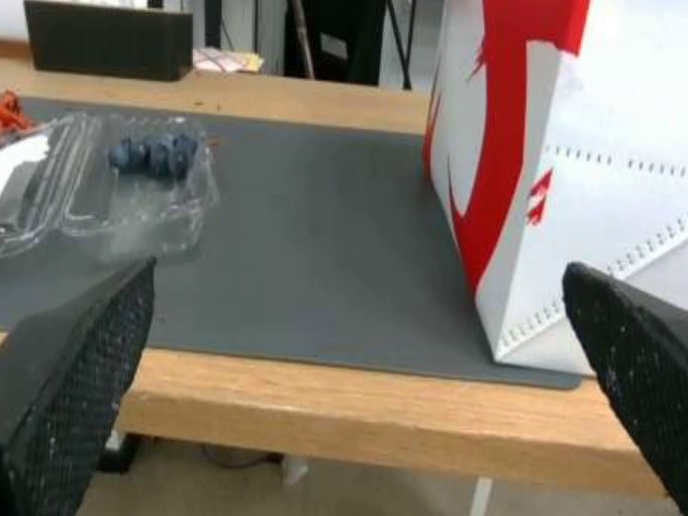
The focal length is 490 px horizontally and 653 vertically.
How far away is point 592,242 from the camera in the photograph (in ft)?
0.834

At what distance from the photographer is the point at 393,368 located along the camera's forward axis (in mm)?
274

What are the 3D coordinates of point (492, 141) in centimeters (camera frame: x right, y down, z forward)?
(8.8, -5.2, 29.7)

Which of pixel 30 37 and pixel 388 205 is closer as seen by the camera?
pixel 388 205

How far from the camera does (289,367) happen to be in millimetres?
268

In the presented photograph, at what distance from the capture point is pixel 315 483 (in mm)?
1207

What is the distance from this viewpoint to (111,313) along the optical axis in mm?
95

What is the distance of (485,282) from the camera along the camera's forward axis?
0.984 ft

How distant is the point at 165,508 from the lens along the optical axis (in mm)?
1101

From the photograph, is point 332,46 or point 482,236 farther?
point 332,46

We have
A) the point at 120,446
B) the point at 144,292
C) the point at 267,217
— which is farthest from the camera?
the point at 120,446

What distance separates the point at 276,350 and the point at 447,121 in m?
0.208

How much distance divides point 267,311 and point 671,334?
0.776 feet

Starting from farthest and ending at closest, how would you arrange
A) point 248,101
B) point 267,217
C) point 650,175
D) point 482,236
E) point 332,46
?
1. point 332,46
2. point 248,101
3. point 267,217
4. point 482,236
5. point 650,175

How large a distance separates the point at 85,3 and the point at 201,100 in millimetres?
268

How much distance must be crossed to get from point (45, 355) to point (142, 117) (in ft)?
1.812

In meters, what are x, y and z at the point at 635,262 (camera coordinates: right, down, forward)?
(0.148, 0.002, 0.256)

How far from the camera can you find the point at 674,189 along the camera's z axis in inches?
9.56

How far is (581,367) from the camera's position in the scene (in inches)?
11.07

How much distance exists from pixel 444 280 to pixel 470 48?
0.398 feet

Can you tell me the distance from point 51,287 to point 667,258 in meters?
0.349

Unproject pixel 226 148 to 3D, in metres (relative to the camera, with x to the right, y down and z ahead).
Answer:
(-0.125, -0.086, 0.515)
